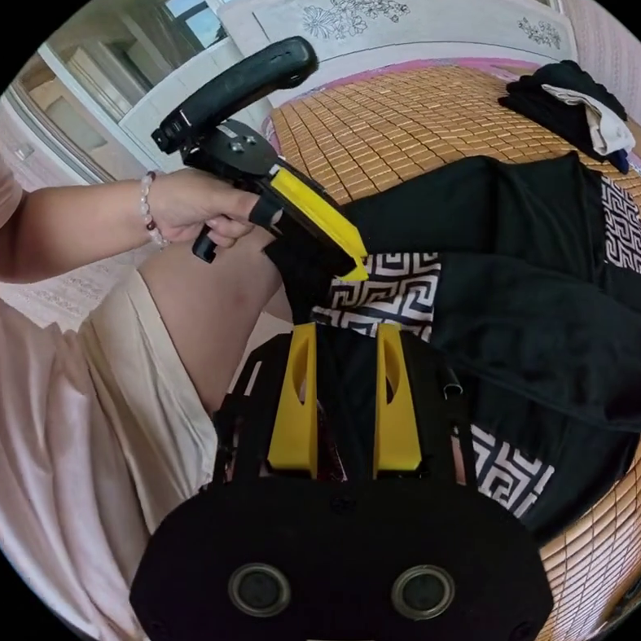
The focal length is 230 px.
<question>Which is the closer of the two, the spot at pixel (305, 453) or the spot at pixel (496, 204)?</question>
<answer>The spot at pixel (305, 453).</answer>
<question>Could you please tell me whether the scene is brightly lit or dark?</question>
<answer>Brightly lit</answer>
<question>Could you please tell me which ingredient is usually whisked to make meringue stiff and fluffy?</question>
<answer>Egg whites</answer>
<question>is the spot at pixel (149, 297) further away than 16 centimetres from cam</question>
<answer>Yes.</answer>
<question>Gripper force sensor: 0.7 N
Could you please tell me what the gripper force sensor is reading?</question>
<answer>0.7 N</answer>
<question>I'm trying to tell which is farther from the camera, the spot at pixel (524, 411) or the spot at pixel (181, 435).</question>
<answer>The spot at pixel (181, 435).</answer>
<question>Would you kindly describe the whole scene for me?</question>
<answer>A black garment with black-and-white geometric patterned sections is spread out on a bed covered with a tan mat. A person in pale, shiny clothing holds a black and yellow gripper over it, while another black and yellow gripper fills the foreground. A small pile of clothes lies farther back on the bed, near a white headboard with a floral design.</answer>
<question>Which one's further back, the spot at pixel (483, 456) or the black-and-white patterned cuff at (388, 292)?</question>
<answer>The black-and-white patterned cuff at (388, 292).</answer>
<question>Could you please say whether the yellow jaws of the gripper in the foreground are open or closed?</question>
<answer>The yellow jaws are open, with a gap between them.</answer>
